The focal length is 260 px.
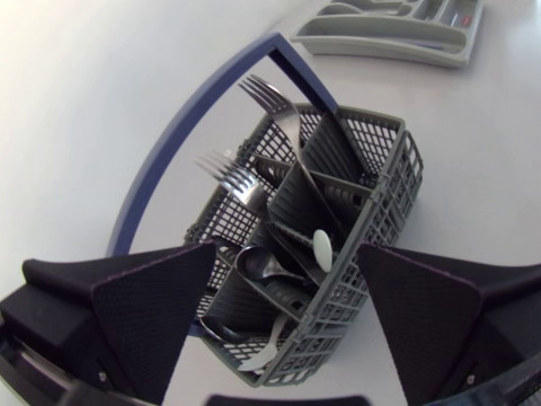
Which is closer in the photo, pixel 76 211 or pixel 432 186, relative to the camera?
pixel 432 186

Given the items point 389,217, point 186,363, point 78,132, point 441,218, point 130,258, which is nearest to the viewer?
point 130,258

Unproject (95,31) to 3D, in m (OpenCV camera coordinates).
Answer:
(-0.447, -0.408, 0.411)

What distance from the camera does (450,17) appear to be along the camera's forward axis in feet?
0.928

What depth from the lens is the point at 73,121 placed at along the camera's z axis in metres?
0.473

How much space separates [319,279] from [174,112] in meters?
0.624

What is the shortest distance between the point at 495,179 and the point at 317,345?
24.3 centimetres

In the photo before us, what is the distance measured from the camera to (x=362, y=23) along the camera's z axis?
379mm

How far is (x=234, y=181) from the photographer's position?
18.4cm

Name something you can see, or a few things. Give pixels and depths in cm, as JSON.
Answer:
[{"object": "dark spoon", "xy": [264, 267], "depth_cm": 20.1}, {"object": "small white spoon", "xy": [321, 244], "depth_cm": 14.6}]

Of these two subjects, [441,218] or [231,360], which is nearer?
[231,360]

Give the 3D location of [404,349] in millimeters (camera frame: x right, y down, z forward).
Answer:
(44, 51, 68)

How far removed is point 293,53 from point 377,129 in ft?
0.316

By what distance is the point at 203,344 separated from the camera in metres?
0.323

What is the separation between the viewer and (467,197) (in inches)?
8.26

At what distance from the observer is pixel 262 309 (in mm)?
226

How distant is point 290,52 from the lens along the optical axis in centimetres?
15.5

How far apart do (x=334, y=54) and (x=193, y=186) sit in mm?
391
